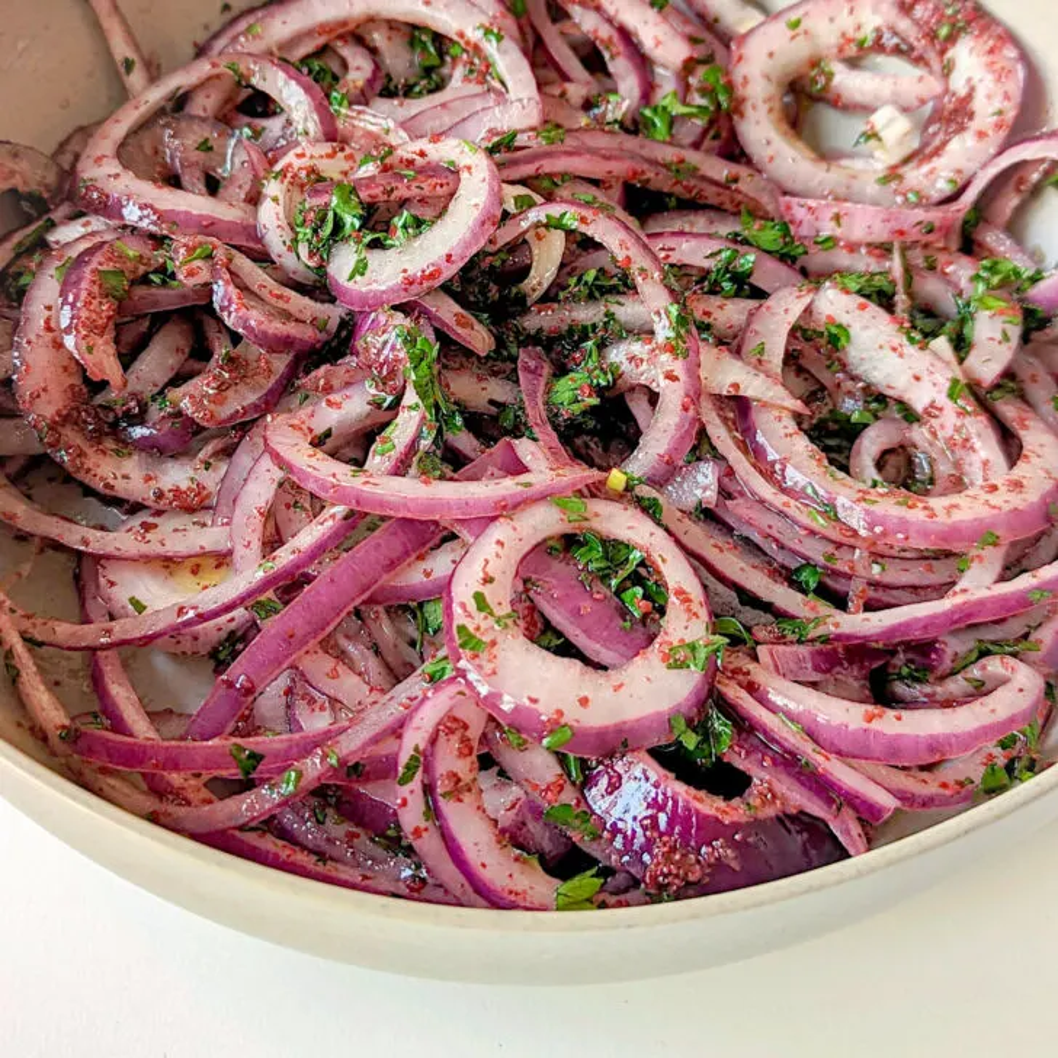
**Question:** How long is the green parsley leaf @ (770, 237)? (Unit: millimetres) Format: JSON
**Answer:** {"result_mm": 15}

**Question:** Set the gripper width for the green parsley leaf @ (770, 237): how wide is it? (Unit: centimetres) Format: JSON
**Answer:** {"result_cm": 0.7}

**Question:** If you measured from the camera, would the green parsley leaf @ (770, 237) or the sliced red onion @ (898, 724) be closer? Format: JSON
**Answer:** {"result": "sliced red onion"}

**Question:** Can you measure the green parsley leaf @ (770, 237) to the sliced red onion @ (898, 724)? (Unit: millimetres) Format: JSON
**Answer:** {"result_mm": 114}

